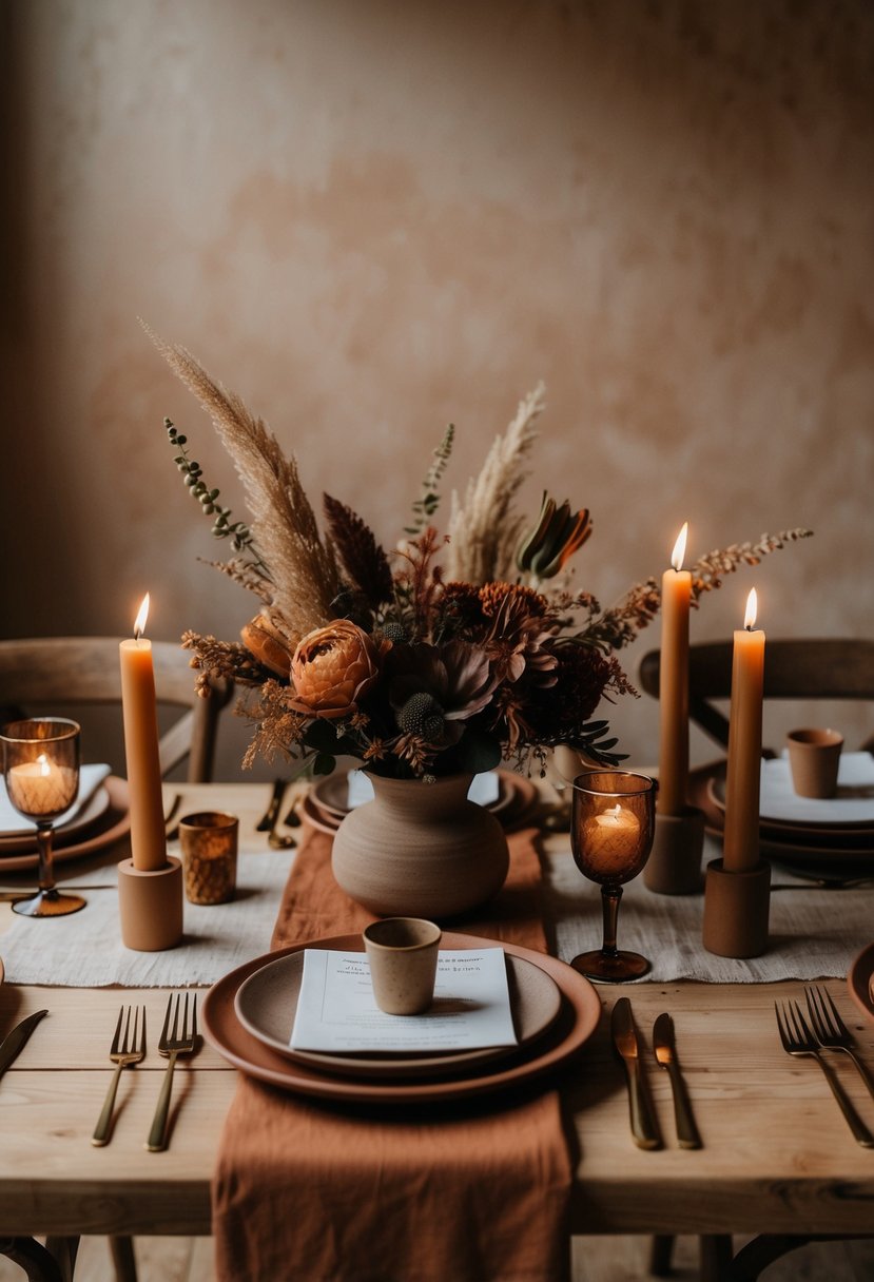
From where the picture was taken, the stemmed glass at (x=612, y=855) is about 5 feet away.
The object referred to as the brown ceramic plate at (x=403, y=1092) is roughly 1 foot long.
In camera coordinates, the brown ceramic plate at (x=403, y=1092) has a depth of 4 feet.
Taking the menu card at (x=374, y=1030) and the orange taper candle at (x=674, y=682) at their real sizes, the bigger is the orange taper candle.
